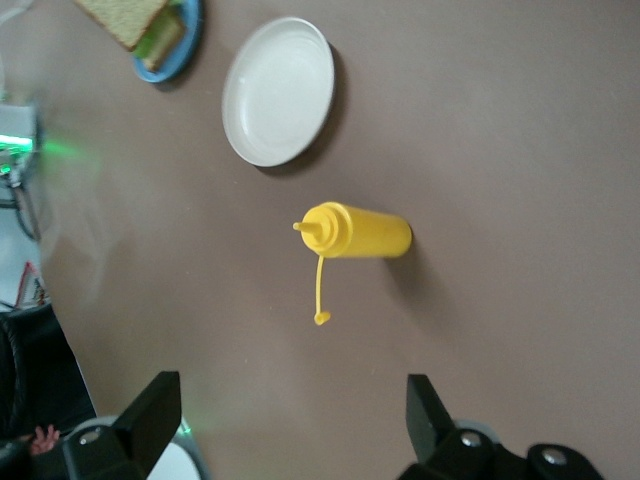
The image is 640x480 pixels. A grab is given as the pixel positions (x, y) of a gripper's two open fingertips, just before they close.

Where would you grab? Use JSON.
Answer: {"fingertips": [[328, 182], [341, 278]]}

